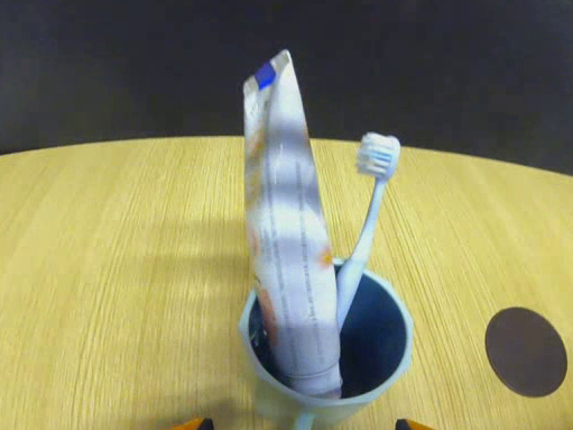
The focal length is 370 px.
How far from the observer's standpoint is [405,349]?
0.146 meters

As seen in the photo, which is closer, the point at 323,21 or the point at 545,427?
the point at 545,427

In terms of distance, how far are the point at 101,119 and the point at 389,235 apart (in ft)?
1.184

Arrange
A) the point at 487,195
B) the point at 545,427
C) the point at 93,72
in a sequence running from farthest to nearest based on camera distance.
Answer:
the point at 487,195 > the point at 93,72 > the point at 545,427

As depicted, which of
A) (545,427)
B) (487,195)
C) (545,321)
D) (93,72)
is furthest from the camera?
(487,195)

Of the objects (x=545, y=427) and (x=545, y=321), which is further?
(x=545, y=321)

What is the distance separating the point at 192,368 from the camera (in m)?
0.223

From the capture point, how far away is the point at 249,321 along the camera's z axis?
0.154m

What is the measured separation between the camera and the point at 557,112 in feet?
1.188

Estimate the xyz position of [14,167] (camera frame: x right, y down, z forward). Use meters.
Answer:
(-0.374, -0.094, 0.389)

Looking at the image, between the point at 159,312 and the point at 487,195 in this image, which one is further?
the point at 487,195

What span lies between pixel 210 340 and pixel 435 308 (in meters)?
0.188

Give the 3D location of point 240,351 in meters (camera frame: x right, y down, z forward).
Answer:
(-0.034, 0.110, 0.237)

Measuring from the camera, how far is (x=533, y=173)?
1.551 feet

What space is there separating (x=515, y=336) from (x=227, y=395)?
0.832 feet

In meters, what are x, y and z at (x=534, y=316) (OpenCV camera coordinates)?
(0.240, 0.101, 0.274)

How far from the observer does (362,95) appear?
0.383 meters

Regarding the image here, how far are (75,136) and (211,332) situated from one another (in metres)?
0.340

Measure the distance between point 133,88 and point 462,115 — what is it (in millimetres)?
383

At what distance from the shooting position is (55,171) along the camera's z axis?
382 mm

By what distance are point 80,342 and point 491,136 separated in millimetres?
526

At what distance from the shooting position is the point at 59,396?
190mm

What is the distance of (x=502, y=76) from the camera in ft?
1.108
